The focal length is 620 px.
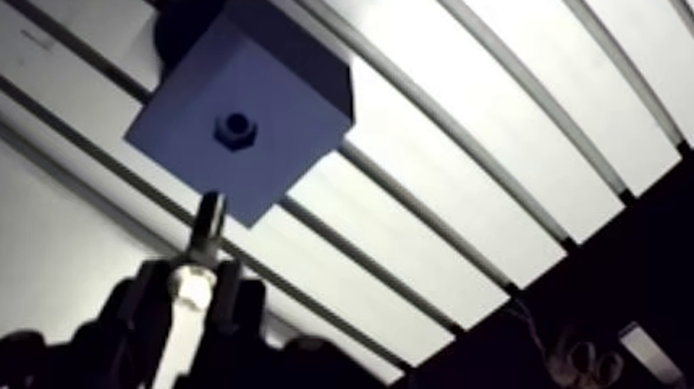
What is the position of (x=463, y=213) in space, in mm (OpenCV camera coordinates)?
(71, 11, 375)

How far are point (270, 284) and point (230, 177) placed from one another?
5.57 inches

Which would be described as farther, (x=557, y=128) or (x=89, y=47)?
(x=557, y=128)

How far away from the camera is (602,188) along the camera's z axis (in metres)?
0.37

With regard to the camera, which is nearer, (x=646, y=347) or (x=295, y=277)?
(x=295, y=277)

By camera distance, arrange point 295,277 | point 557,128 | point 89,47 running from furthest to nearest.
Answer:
point 295,277 → point 557,128 → point 89,47

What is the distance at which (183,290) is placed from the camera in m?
0.17

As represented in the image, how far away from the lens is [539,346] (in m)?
1.77

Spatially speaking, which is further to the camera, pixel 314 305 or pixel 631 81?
pixel 314 305

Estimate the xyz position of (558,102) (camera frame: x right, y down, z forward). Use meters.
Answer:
(0.123, -0.053, 0.341)

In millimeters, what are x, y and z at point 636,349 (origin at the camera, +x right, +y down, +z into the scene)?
(943, 486, 1805)

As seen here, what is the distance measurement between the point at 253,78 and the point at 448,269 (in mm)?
202

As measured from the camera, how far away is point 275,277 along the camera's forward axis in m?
0.41

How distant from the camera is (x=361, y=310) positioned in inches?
16.30

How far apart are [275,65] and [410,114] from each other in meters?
0.11

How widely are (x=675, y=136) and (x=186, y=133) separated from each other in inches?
11.68

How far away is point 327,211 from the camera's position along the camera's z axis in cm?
37.1

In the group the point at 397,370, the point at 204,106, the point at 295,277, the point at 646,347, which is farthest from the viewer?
the point at 646,347

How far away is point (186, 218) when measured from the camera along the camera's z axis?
0.38m

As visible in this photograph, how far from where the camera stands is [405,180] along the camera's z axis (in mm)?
361

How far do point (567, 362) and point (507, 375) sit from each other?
219 millimetres

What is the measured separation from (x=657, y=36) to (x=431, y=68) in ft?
0.45

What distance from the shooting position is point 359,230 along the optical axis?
380 mm
